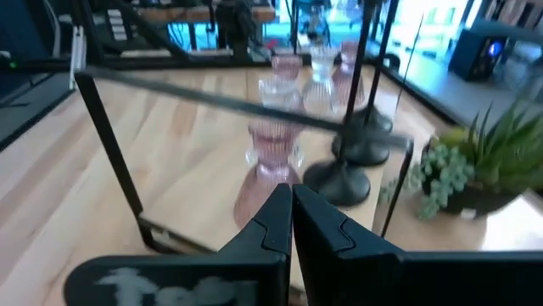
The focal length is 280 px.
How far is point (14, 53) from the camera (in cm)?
69.5
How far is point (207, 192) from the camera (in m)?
0.278
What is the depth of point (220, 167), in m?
0.314
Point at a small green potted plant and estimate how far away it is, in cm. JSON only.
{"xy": [479, 166], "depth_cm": 27.1}
